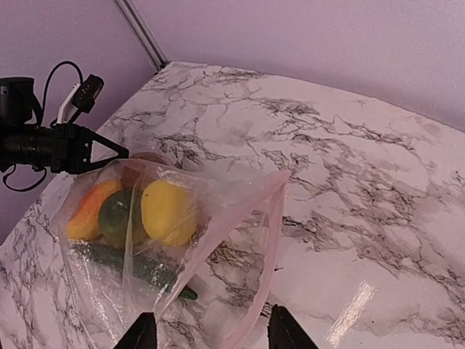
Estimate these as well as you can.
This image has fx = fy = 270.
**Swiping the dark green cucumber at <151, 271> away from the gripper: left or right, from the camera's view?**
left

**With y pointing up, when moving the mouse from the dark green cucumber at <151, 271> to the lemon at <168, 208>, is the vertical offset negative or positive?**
positive

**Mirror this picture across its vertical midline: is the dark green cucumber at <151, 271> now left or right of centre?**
right

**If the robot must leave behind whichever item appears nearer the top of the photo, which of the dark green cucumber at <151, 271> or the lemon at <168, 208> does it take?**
the dark green cucumber

